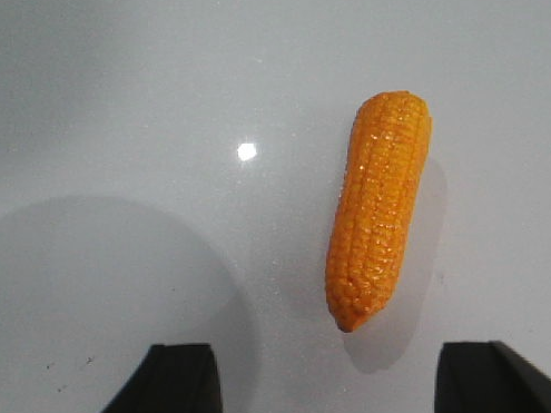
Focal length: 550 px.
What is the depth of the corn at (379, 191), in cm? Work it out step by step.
Physical size ≈ 13.2 cm
Edge pixels: (352, 330), (399, 91)
Size in the image = sqrt((399 - 352)^2 + (330 - 91)^2) = 244 px
Depth = focal length * physical size / size in the image = 550 * 13.2 / 244 = 29.8 cm
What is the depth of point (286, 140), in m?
0.35
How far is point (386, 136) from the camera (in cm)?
28.9
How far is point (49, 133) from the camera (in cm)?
36.2
